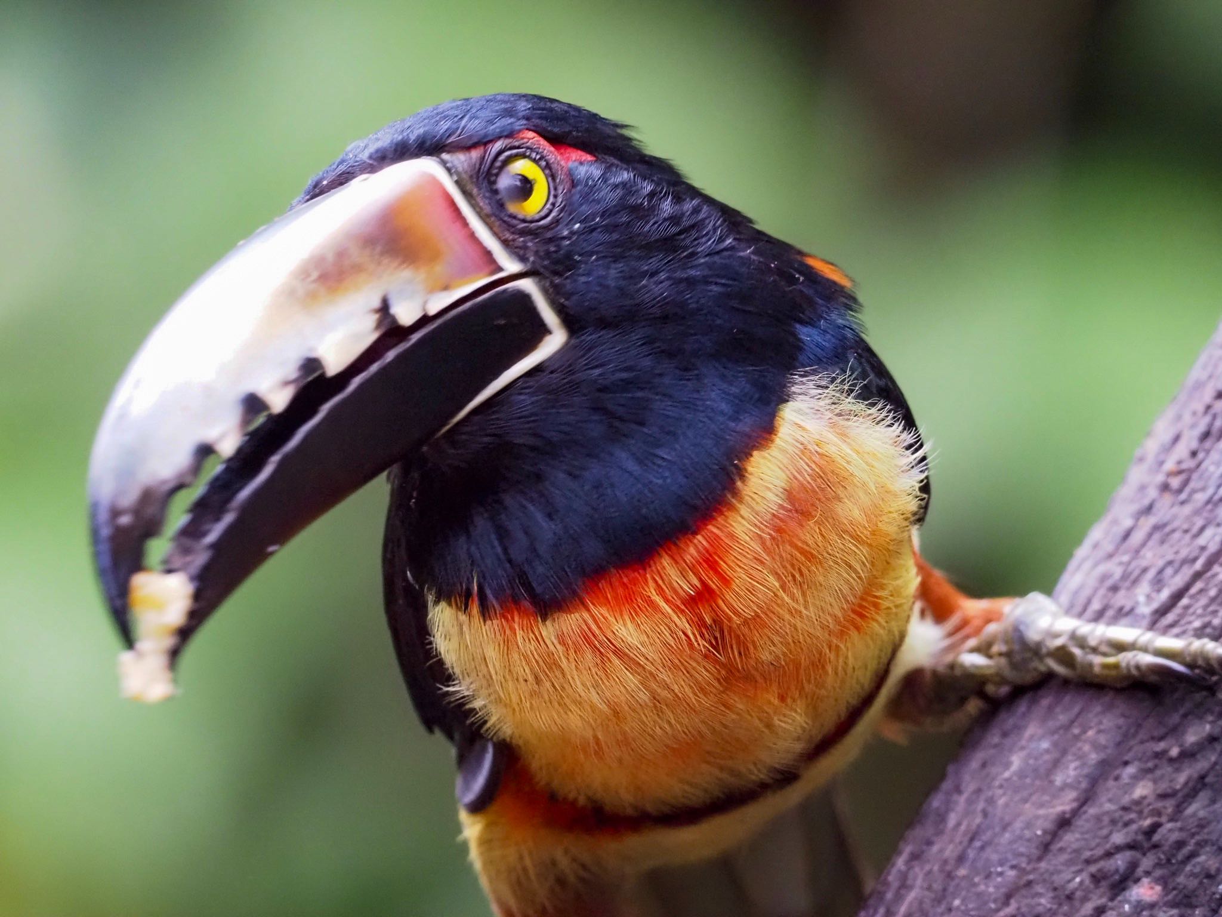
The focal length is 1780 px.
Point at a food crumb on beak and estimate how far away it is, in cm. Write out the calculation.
Position in the image: (154, 633)
Edge pixels: (142, 701), (165, 574)
Size in the image = √((165 - 142)² + (701 - 574)²) = 129 px
Real size ≈ 1.9 cm
Depth = focal length × real size / size in the image = 1780 × 1.9 / 129 = 26.2 cm
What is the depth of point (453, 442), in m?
0.292
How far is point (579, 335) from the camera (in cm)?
29.4
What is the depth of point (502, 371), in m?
0.286
